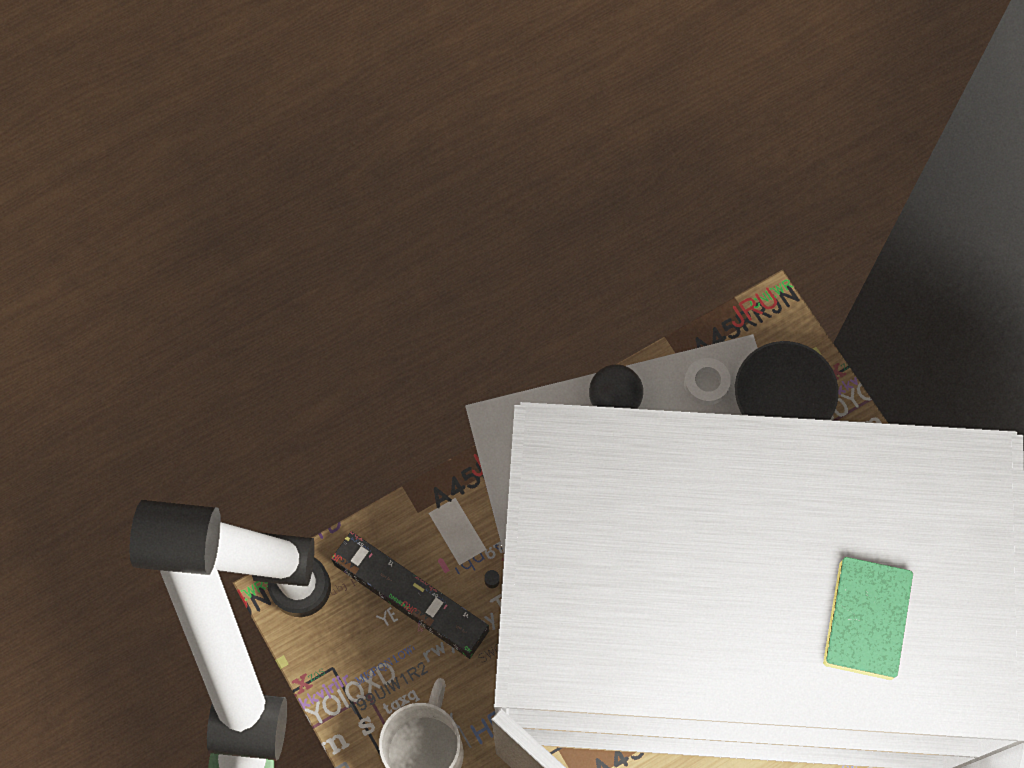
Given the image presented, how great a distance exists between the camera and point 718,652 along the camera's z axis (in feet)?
5.684

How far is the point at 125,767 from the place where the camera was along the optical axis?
9.220ft

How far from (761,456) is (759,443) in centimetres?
1.4

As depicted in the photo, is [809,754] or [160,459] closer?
[809,754]

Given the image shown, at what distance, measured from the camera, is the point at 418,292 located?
120.34 inches

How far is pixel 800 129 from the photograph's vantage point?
123.95 inches

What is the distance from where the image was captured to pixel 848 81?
10.424 feet

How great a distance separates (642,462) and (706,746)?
16.51 inches

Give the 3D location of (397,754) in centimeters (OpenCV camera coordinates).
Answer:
(-13.3, 43.0, 203.0)

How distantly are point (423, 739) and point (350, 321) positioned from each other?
3.763 feet

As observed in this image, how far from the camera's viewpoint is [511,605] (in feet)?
5.733

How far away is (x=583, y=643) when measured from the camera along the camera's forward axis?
173.6 centimetres

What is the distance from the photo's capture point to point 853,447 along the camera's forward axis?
1796 millimetres

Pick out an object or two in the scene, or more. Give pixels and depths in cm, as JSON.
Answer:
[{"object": "bowl", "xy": [786, 383], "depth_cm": 216.4}, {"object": "mug", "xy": [422, 735], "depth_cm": 203.7}]

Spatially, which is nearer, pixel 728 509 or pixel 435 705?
pixel 728 509

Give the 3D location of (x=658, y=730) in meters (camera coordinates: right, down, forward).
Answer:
(0.157, 0.370, 1.869)

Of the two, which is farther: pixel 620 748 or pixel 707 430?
pixel 620 748

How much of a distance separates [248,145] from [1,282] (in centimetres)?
49.7
